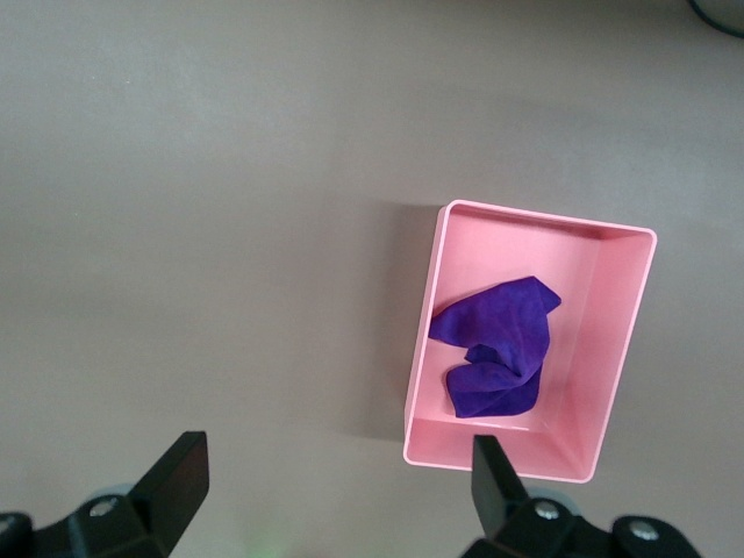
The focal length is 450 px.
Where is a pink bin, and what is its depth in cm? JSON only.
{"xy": [593, 262], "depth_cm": 60.1}
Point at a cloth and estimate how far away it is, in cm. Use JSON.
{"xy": [500, 322], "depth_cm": 57.5}
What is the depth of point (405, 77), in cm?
55.1
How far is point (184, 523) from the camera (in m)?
0.132
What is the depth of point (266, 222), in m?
0.583
